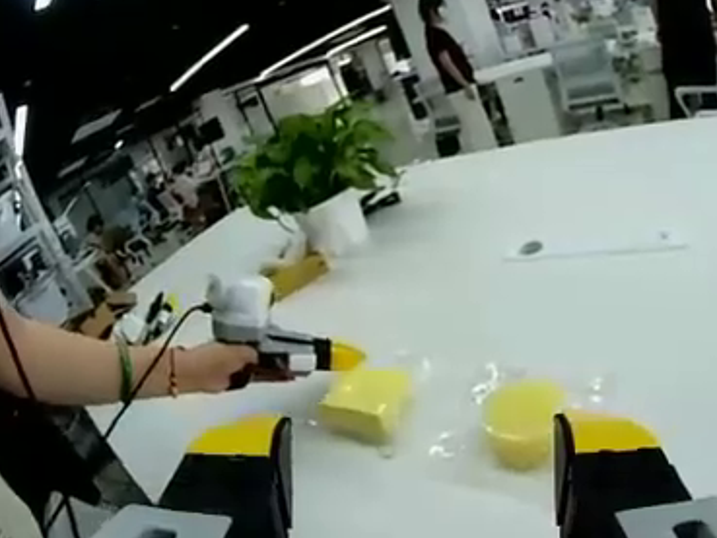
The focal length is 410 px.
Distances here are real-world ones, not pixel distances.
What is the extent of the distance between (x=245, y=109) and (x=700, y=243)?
6296 mm

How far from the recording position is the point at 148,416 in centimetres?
65.7

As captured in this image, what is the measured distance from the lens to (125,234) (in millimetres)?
5317

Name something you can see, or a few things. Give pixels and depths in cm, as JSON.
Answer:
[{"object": "flat square block", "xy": [366, 403], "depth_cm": 42.3}, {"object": "rounder block", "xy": [521, 418], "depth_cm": 31.9}, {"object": "potted plant", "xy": [315, 169], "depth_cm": 78.6}]

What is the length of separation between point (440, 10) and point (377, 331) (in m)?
3.032

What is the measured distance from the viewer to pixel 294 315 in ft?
2.515

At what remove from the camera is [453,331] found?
52.7cm

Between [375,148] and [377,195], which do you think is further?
[377,195]

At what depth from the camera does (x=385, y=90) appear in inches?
216.12

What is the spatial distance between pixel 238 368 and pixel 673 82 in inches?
114.54

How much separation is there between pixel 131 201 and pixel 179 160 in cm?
97.8

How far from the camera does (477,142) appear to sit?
10.578ft

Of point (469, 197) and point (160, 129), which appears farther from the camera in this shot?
point (160, 129)

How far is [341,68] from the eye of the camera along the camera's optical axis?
5470 mm

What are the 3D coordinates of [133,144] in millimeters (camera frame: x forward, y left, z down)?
(5338, 3479, -1769)

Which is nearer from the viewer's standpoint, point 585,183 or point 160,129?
point 585,183

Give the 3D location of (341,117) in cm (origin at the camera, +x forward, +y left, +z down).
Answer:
(84.9, 4.4, -32.7)

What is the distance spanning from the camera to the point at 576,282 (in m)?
0.490
